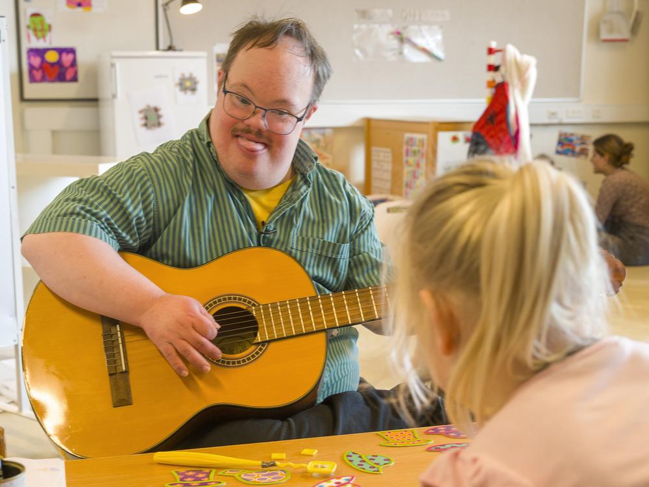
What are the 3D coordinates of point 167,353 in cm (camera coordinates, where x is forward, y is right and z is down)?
(132, -28, 19)

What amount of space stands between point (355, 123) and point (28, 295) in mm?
2437

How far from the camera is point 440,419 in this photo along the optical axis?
138 centimetres

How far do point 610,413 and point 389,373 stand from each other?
2374 millimetres

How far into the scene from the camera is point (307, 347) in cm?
140

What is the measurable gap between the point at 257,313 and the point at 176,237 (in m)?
0.24

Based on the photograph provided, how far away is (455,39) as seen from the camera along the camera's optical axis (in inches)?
199

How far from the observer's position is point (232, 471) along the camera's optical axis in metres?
1.00

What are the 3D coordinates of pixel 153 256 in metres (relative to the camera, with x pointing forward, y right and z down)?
(1.50, -0.34, 0.03)

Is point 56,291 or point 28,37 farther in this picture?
point 28,37

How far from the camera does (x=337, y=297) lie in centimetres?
143

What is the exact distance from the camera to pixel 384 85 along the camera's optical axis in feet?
16.4

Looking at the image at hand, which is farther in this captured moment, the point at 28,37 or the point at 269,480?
the point at 28,37

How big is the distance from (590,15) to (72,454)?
513cm

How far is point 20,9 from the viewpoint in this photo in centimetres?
409

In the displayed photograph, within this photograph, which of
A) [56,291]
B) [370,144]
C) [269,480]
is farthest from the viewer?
[370,144]

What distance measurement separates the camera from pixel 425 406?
1367 mm

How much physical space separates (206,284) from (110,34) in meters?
3.24

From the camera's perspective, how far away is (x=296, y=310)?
1415 millimetres

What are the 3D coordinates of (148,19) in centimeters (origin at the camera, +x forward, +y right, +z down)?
(433, -101, -130)

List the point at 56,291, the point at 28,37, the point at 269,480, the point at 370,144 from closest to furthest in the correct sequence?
the point at 269,480 < the point at 56,291 < the point at 28,37 < the point at 370,144

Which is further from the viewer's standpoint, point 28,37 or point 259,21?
point 28,37

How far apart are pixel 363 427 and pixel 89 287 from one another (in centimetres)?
55
